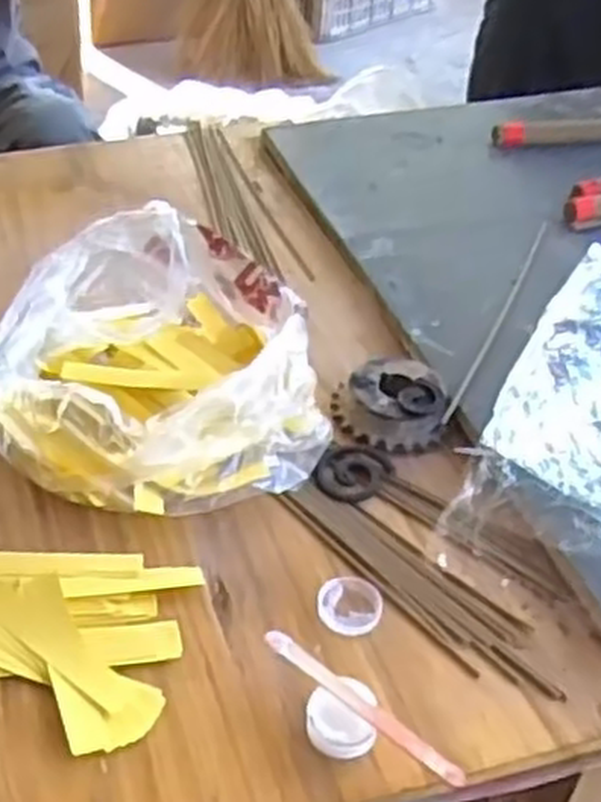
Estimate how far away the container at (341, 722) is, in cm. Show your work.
Edges: (341, 677), (341, 760)
Physical span ~ 4.4 cm
Apparent span = 760 - 677 = 83 px
Focal length ~ 950 px
Distance from the camera = focal length * physical span / apparent span = 950 * 4.4 / 83 = 50.4 cm
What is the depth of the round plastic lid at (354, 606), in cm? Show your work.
Edges: (316, 606), (383, 606)
Physical span ~ 4.1 cm
Apparent span = 383 - 316 = 67 px
Distance from the camera = focal length * physical span / apparent span = 950 * 4.1 / 67 = 58.1 cm
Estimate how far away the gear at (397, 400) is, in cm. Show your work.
Edges: (330, 405), (449, 405)
Physical span ~ 8.6 cm
Apparent span = 449 - 330 = 119 px
Distance from the camera = focal length * physical span / apparent span = 950 * 8.6 / 119 = 68.7 cm
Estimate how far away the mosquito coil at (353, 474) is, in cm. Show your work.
Edges: (312, 474), (393, 474)
Physical span ~ 5.6 cm
Apparent span = 393 - 312 = 81 px
Distance from the camera = focal length * physical span / apparent span = 950 * 5.6 / 81 = 65.7 cm
